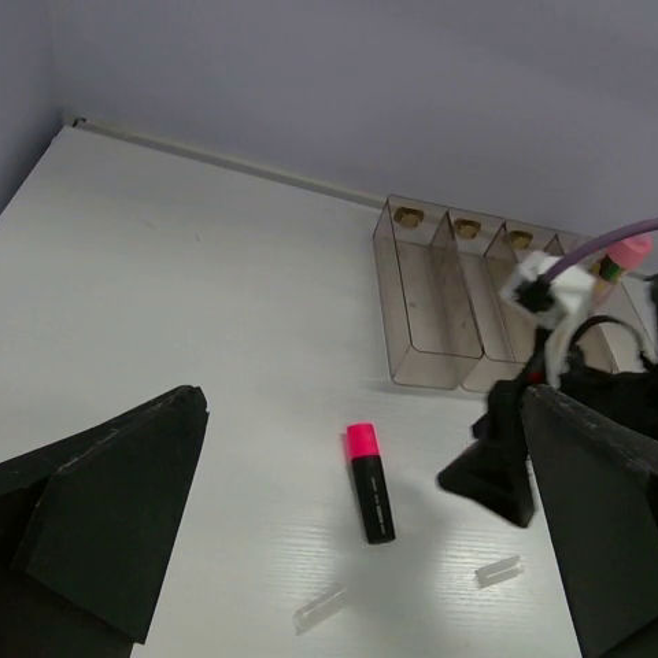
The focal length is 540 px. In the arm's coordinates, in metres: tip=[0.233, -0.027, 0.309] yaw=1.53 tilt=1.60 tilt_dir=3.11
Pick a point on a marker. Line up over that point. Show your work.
Marker: at (362, 451)
Spot straight below the gripper: (241, 635)
Error right in the image ≈ 0.077 m
Error up in the image ≈ 0.146 m
Image right, in the arm's axes = (cos(yaw), sin(yaw)) = (cos(1.53), sin(1.53)) = (0.041, 0.999)
Image up, in the arm's axes = (-sin(yaw), cos(yaw)) = (-0.999, 0.041)
Move = error right * image right + error up * image up = 0.077 * (0.041, 0.999) + 0.146 * (-0.999, 0.041) = (-0.143, 0.083) m
Goal = tip + move = (0.233, -0.027) + (-0.143, 0.083) = (0.090, 0.056) m
Distance to move = sqrt((-0.143)^2 + 0.083^2) = 0.165 m
Lined up before moving (within 0.02 m)? 0.165 >= 0.02, so no
